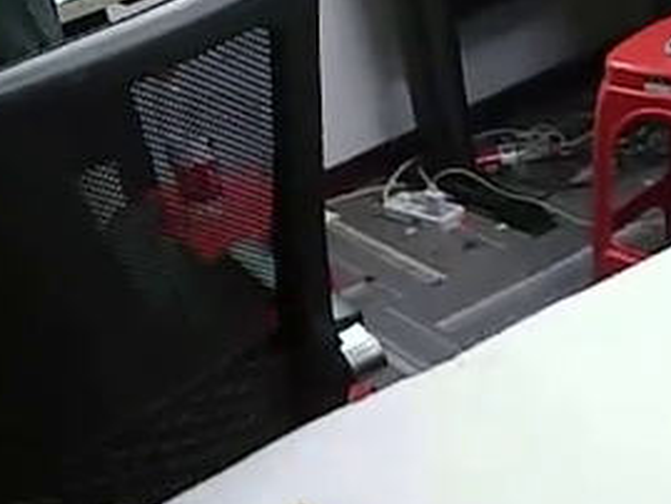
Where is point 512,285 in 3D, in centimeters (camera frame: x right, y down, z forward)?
(30.1, 5.9, 197.0)

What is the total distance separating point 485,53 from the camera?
2462 millimetres

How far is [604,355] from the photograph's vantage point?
546 mm

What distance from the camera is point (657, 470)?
0.467m

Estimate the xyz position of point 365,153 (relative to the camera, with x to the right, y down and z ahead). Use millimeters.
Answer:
(65, -218, 2547)

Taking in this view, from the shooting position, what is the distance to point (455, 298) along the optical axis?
1.972m

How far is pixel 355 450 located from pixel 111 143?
9.07 inches

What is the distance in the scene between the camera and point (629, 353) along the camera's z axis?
54.4 cm

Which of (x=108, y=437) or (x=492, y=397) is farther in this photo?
(x=108, y=437)

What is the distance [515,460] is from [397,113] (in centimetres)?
212.0

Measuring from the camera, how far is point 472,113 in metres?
2.504

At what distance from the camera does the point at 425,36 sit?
2.273 metres

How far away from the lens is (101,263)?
0.671m

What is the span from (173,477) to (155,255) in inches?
6.92

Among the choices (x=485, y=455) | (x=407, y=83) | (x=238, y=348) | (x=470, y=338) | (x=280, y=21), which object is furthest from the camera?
(x=407, y=83)

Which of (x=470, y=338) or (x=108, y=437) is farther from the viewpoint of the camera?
(x=470, y=338)

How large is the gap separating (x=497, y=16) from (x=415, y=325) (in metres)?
0.833

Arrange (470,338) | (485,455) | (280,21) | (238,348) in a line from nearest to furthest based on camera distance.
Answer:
(485,455) → (280,21) → (238,348) → (470,338)

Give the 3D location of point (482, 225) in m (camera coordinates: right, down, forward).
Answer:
(0.277, -0.048, 2.186)

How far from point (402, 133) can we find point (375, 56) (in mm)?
195

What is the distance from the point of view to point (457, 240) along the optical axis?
2.156m

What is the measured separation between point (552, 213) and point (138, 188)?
1617mm

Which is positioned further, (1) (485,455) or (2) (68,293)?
(2) (68,293)
